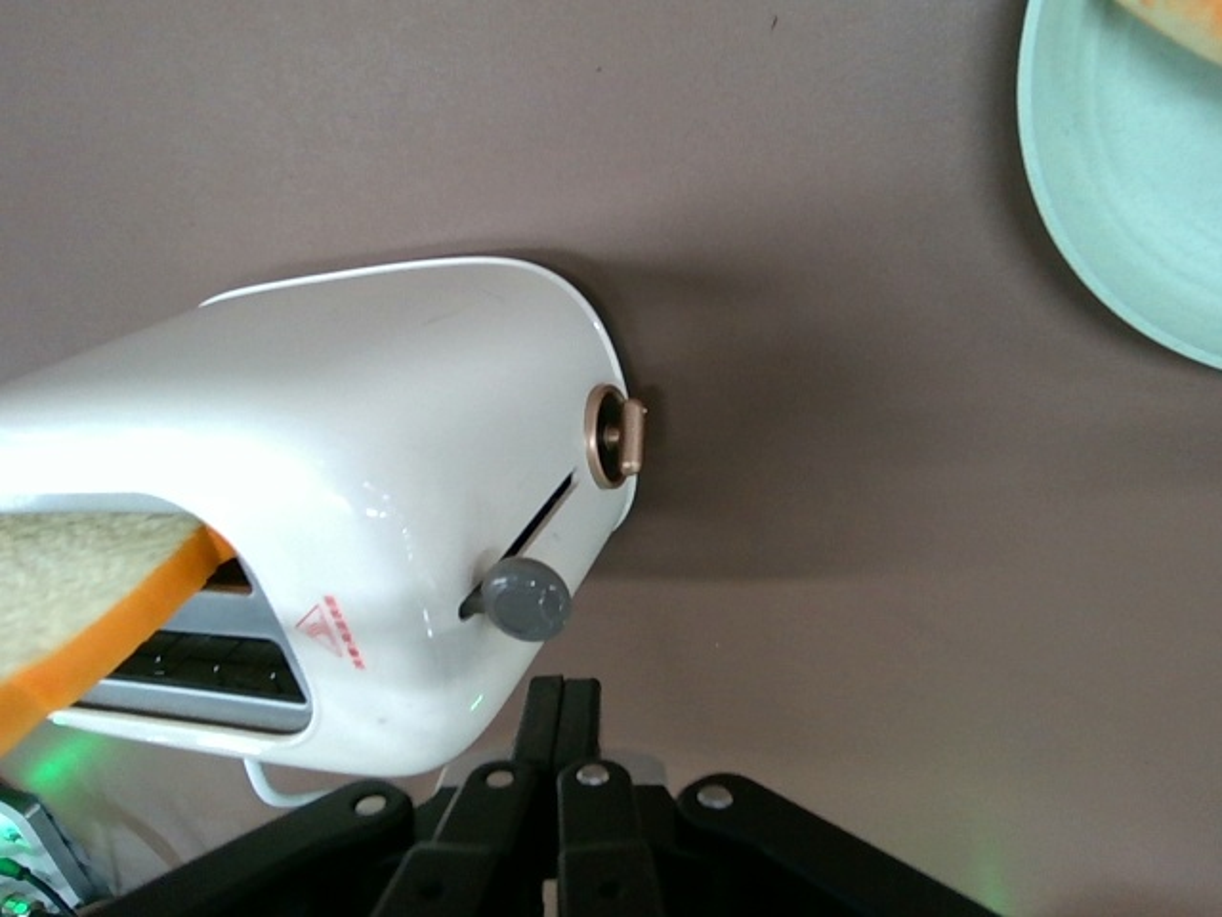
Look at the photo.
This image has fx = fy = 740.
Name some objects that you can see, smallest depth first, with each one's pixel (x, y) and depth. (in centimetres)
white toaster: [369, 446]; 17.9 cm
bread slice: [81, 591]; 19.9 cm
light green plate: [1121, 125]; 21.4 cm

